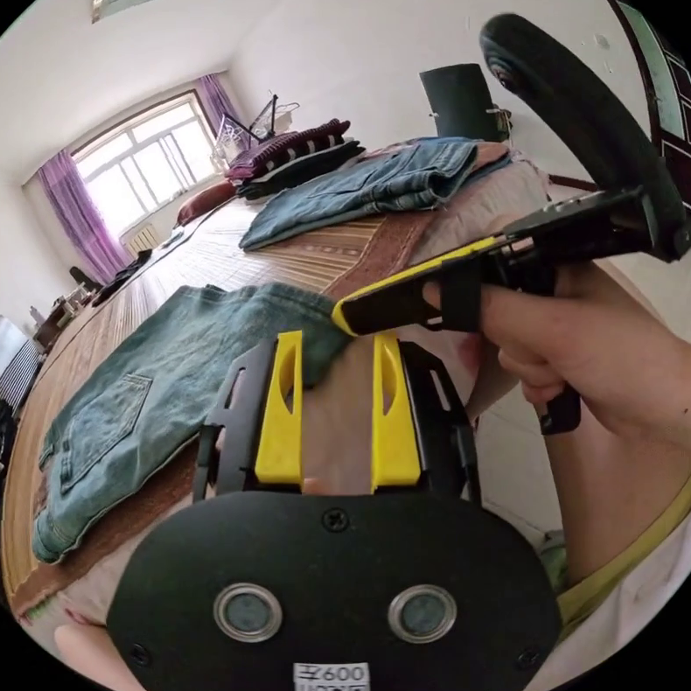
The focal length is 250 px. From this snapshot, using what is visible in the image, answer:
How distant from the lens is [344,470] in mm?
210

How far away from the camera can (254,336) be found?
0.26 m

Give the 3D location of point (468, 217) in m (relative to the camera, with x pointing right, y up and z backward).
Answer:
(0.188, 0.191, -0.319)

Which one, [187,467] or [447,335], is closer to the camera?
[187,467]

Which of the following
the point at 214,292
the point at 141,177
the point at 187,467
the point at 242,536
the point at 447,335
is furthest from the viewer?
the point at 141,177

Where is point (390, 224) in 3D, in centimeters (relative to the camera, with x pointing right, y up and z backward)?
(6.3, 16.6, -31.4)

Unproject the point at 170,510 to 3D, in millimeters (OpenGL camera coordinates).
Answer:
(-164, -160, -170)

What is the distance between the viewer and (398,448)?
71 millimetres

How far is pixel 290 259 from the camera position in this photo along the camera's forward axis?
0.41 m

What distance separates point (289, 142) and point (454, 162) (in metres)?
0.64

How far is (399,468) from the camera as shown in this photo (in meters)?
0.07

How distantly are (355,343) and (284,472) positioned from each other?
0.18 m

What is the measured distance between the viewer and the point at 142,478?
6.79 inches

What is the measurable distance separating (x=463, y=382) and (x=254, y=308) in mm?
266

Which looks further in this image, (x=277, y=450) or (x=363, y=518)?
(x=277, y=450)

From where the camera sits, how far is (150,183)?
2795 millimetres

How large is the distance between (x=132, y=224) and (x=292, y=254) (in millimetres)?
4626

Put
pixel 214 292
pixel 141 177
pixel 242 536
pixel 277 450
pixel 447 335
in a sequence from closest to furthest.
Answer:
pixel 242 536 < pixel 277 450 < pixel 447 335 < pixel 214 292 < pixel 141 177

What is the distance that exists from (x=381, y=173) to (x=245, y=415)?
1.421ft

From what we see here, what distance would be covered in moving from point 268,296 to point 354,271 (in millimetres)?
110

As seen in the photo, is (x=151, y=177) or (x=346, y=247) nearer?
(x=346, y=247)

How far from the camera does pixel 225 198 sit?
134.6cm

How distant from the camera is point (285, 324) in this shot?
9.76 inches
